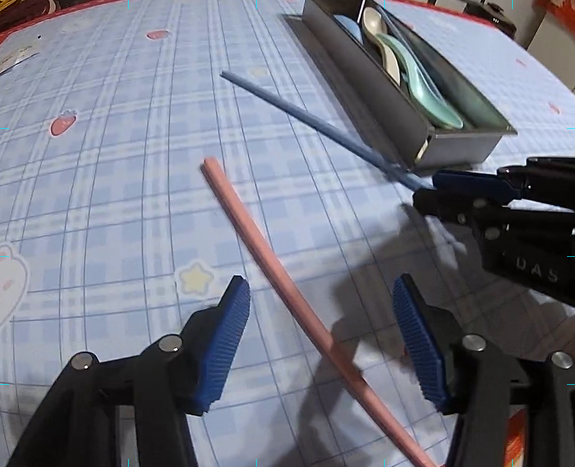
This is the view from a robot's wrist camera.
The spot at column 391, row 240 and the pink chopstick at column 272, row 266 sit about 0.069 m from each other.
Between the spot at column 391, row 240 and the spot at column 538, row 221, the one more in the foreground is the spot at column 538, row 221.
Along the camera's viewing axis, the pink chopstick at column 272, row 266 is 0.154 m out.
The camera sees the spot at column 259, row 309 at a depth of 0.144 m.
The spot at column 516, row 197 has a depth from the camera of 0.144 m.
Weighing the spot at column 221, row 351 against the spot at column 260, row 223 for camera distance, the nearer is the spot at column 221, row 351.
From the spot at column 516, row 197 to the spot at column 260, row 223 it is 0.146 m.
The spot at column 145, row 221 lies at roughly 0.162 m from the camera.
